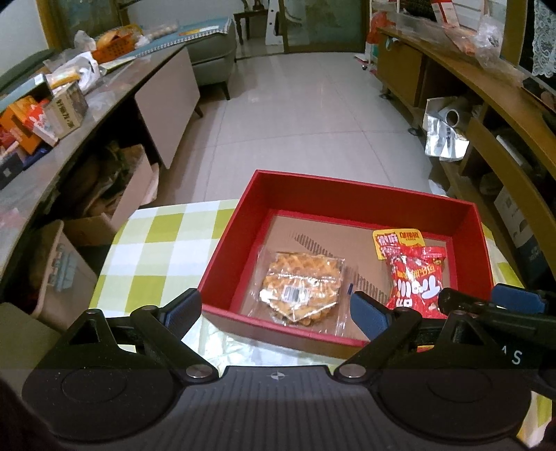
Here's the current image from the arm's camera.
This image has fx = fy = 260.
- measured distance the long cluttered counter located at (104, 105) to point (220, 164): 48.5 centimetres.
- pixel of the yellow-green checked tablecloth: (156, 239)
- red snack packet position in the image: (417, 279)
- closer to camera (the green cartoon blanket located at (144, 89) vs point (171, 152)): Not in view.
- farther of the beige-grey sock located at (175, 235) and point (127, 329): Not in this picture.
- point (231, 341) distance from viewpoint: 25.8 centimetres.
